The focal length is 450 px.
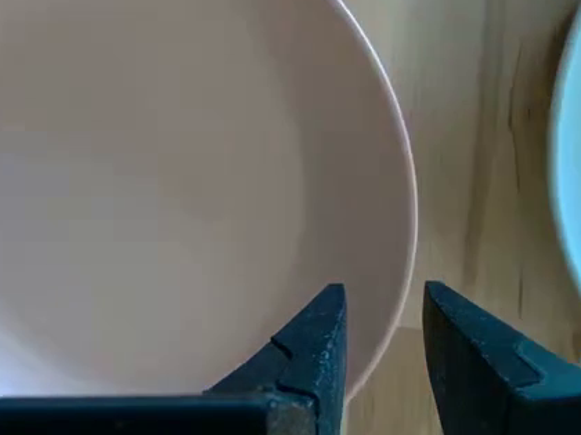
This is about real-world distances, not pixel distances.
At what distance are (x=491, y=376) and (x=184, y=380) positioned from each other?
0.491 ft

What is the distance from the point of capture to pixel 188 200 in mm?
171

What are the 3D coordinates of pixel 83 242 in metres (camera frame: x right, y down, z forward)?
(-0.078, 0.010, 0.181)

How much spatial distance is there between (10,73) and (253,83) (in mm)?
88

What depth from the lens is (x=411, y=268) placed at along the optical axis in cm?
14.8

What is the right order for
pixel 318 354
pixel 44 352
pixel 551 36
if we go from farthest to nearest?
pixel 44 352, pixel 551 36, pixel 318 354

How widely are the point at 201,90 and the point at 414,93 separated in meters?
0.07

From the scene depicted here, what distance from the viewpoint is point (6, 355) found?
0.613 feet

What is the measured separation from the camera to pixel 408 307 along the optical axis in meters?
0.17

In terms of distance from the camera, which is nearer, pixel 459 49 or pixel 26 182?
pixel 459 49

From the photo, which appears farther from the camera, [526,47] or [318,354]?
[526,47]

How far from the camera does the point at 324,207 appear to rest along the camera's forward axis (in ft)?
0.53

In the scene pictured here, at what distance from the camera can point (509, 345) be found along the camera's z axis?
0.07 m

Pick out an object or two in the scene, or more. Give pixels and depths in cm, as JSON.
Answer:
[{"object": "pink plate", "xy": [127, 169], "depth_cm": 17.2}]

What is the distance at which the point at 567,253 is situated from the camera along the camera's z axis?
0.412 feet

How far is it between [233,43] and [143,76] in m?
0.03

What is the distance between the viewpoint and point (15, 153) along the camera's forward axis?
0.18 metres

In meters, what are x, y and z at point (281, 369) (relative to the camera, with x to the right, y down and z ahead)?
(-0.001, 0.022, 0.064)
